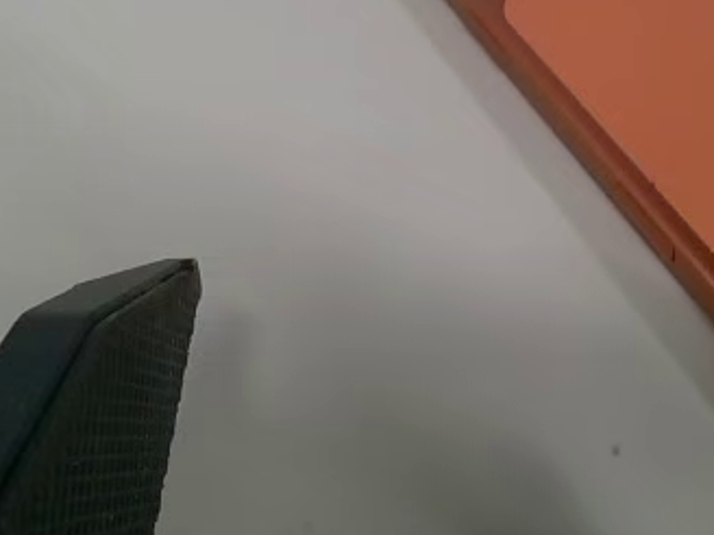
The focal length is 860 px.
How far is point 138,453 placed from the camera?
0.277 feet

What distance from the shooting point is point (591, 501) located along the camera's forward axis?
122 millimetres

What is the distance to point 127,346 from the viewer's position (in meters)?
0.08

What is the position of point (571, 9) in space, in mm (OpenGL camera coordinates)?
(44, 53, -171)

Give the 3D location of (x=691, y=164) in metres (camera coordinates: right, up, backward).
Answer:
(0.057, 0.018, -0.142)

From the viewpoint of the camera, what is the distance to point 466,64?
18.9 centimetres

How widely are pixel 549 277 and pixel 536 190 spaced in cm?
2.2

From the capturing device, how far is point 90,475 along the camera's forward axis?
73mm

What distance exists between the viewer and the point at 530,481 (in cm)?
12.5

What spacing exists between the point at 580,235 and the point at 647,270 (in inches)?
0.54

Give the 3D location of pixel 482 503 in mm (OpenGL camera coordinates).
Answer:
(18, -33, -123)

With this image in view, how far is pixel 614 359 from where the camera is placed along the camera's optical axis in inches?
5.38

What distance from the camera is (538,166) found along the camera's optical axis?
0.17 metres

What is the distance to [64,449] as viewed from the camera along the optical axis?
0.07 metres
